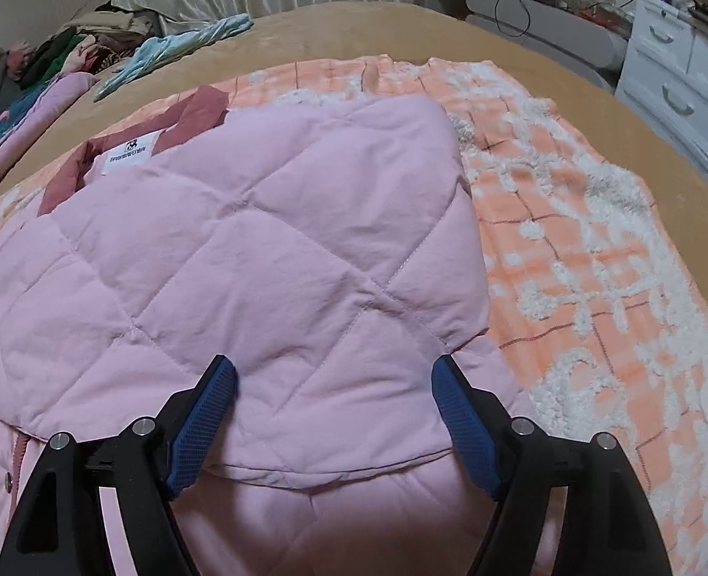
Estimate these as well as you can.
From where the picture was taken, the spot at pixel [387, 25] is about 57.1cm away.
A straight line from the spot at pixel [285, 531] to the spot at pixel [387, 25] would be 86.0cm long.
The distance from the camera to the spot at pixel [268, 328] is 11.1cm.
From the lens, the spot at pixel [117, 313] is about 11.2cm away.
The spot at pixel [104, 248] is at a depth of 12.5cm.
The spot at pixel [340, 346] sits 10.8cm from the camera.
